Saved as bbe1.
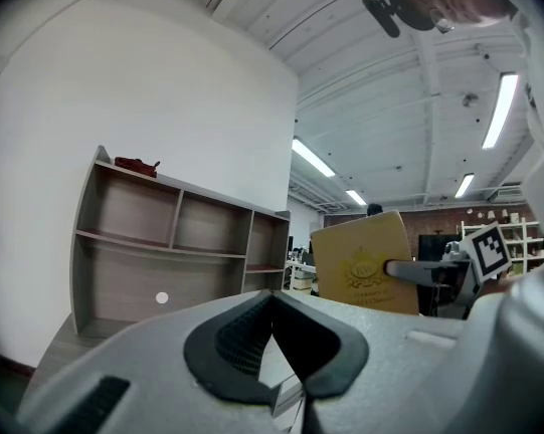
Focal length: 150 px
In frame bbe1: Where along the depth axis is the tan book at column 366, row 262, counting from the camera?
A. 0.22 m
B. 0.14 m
A.

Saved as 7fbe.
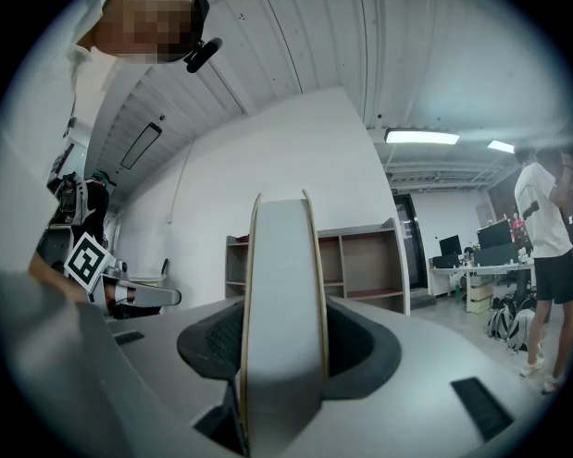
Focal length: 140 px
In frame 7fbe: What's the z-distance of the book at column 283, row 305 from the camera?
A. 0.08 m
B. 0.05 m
A.

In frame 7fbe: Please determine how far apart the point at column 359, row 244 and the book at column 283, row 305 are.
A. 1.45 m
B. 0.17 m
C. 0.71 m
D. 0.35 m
C.

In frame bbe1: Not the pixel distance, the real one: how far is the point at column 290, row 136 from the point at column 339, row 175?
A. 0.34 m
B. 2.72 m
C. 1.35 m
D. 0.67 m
B.

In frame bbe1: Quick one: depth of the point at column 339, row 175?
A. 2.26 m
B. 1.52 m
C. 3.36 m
C.

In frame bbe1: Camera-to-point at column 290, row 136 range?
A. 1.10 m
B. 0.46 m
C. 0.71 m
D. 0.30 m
A.

